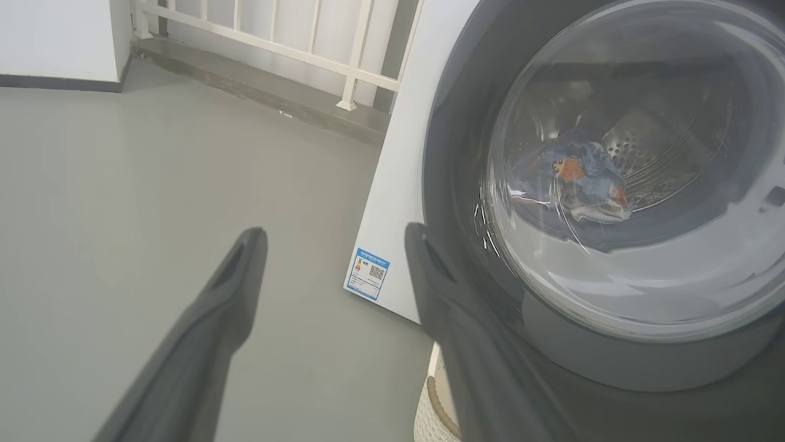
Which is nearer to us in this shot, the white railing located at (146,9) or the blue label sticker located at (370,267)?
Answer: the blue label sticker
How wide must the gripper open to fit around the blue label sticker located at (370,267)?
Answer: ~6.7 cm
